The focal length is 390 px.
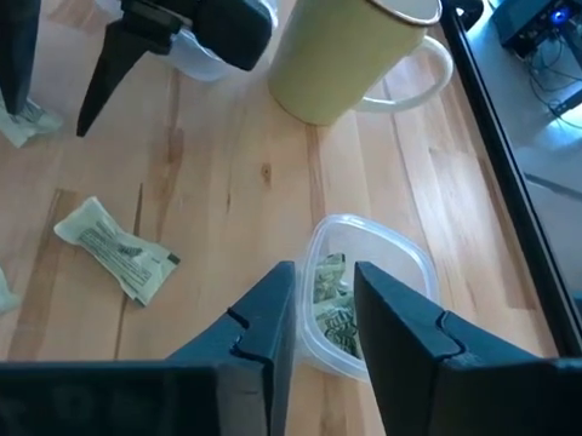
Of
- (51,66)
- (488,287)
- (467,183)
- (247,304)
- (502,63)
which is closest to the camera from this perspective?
(247,304)

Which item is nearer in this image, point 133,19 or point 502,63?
point 133,19

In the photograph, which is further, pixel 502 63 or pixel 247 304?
pixel 502 63

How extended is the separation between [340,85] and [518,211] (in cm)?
24.1

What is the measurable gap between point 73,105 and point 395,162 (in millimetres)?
261

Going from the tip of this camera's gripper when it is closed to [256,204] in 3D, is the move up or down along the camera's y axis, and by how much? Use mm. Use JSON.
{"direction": "up", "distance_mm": 27}

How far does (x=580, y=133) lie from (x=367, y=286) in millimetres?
3584

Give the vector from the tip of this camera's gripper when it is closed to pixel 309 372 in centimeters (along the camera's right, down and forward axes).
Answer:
(-0.1, 7.3, 12.4)

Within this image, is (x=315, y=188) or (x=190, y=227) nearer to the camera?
(x=190, y=227)

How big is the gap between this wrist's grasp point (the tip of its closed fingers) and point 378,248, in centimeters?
13.6

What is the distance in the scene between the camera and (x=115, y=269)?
207 mm

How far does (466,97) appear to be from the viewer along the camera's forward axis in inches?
19.14

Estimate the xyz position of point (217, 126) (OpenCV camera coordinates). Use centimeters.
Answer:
(-5.3, -6.7, 28.9)

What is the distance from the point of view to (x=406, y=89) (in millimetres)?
433

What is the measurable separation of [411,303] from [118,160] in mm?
213

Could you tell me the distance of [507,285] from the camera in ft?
1.154

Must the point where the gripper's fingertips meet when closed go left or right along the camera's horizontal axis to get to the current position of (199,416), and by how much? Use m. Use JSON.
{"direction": "left", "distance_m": 0.020}

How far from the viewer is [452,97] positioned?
47.2 centimetres

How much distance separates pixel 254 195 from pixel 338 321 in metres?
0.103

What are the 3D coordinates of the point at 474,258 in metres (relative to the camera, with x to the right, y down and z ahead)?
(0.164, 0.036, 0.349)

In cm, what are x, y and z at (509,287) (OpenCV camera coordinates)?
(19.7, 6.3, 35.2)

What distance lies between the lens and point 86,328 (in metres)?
0.193

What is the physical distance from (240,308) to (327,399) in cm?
17.8

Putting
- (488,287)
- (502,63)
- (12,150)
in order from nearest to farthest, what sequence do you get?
(12,150)
(488,287)
(502,63)

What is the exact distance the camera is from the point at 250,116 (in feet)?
1.007

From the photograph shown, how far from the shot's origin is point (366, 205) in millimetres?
320

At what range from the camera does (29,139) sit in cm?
22.3
